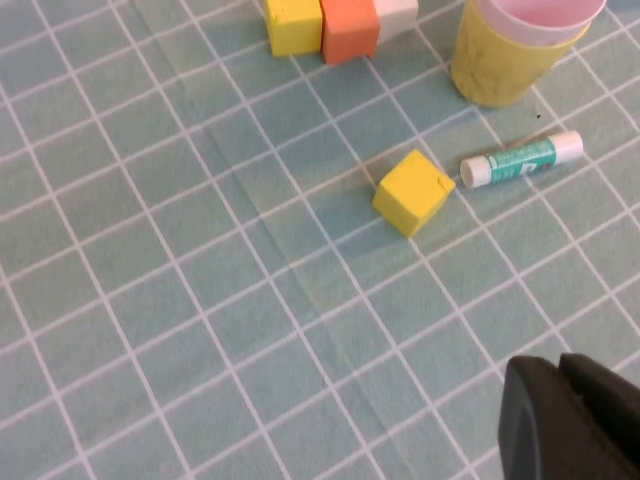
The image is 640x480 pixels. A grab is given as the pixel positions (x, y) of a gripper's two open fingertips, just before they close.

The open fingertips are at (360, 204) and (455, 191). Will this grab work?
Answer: Yes

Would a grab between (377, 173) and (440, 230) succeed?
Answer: Yes

